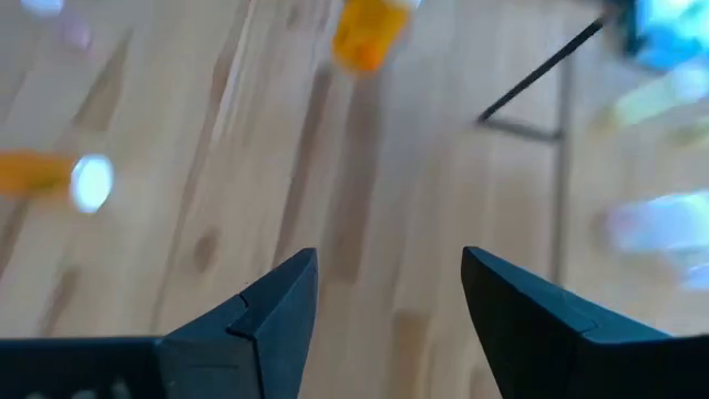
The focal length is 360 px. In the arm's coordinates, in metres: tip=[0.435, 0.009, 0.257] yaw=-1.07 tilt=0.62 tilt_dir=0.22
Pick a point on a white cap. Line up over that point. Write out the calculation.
White cap: at (92, 173)
Going straight down, the gripper lands at: (320, 277)
Error right in the picture ≈ -0.204 m
Error up in the picture ≈ 0.084 m
Picture right, in the arm's axes = (cos(yaw), sin(yaw)) = (cos(-1.07), sin(-1.07)) = (0.480, -0.877)
Picture up, in the arm's axes = (-sin(yaw), cos(yaw)) = (0.877, 0.480)
Move = error right · picture right + error up · picture up = -0.204 · (0.480, -0.877) + 0.084 · (0.877, 0.480) = (-0.024, 0.219) m
New position = tip + move = (0.435, 0.009) + (-0.024, 0.219) = (0.411, 0.228) m
Length of the move = √((-0.024)² + 0.219²) = 0.220 m
Already lined up (within 0.02 m)? 0.220 ≥ 0.02, so no
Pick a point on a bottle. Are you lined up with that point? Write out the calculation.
Bottle: at (374, 20)
Going straight down, the gripper lands at: (320, 277)
Error right in the picture ≈ 0.013 m
Error up in the picture ≈ 0.155 m
Picture right, in the arm's axes = (cos(yaw), sin(yaw)) = (cos(-1.07), sin(-1.07)) = (0.480, -0.877)
Picture up, in the arm's axes = (-sin(yaw), cos(yaw)) = (0.877, 0.480)
Move = error right · picture right + error up · picture up = 0.013 · (0.480, -0.877) + 0.155 · (0.877, 0.480) = (0.142, 0.063) m
New position = tip + move = (0.435, 0.009) + (0.142, 0.063) = (0.577, 0.072) m
Length of the move = √(0.142² + 0.063²) = 0.155 m
Lined up (within 0.02 m)? 0.155 ≥ 0.02, so no
